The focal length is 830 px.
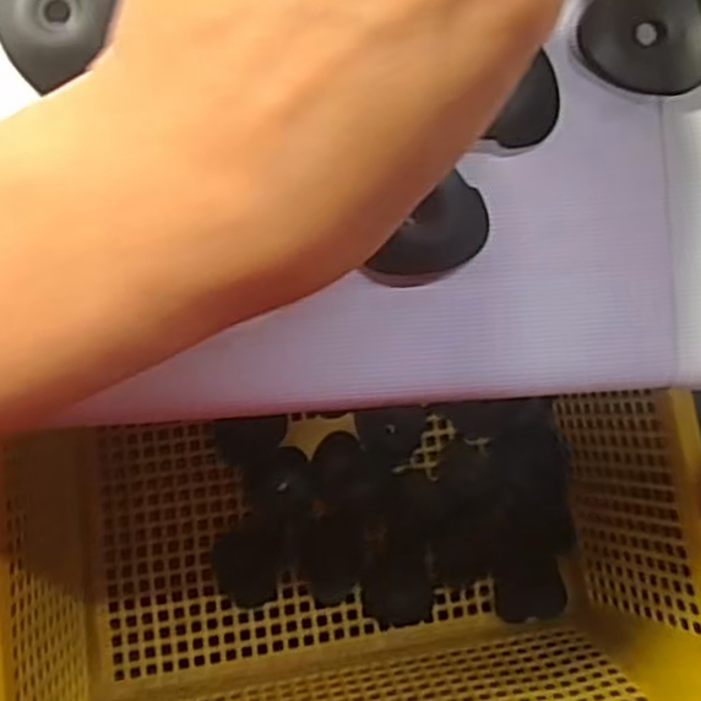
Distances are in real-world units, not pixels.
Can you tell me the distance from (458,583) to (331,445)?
0.096 meters

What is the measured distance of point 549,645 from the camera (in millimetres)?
445

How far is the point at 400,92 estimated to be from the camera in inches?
4.75

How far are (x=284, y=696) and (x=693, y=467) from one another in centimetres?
21.2

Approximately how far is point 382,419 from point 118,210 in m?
0.333

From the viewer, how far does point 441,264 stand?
216 millimetres

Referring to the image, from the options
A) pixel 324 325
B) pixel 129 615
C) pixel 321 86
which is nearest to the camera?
pixel 321 86

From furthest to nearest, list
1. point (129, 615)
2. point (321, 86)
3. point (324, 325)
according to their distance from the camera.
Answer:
point (129, 615) > point (324, 325) > point (321, 86)

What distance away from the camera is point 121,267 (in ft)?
0.430

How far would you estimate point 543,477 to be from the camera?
0.467 metres

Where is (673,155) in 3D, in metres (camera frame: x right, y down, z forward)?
(0.086, -0.053, 0.220)

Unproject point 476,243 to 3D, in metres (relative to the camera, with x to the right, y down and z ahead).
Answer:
(0.033, -0.029, 0.217)

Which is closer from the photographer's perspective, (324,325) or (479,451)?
(324,325)

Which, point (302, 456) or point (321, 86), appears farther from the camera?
point (302, 456)

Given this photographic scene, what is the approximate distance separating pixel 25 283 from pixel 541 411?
37.0cm

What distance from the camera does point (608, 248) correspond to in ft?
0.731

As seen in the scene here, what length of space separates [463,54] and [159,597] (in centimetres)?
37.2

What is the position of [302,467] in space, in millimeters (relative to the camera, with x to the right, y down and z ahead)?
(-26, 57, 446)

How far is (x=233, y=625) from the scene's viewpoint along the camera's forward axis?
0.440 metres

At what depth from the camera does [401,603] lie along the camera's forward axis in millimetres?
454

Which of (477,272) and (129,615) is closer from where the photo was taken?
(477,272)

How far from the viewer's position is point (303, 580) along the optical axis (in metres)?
0.446
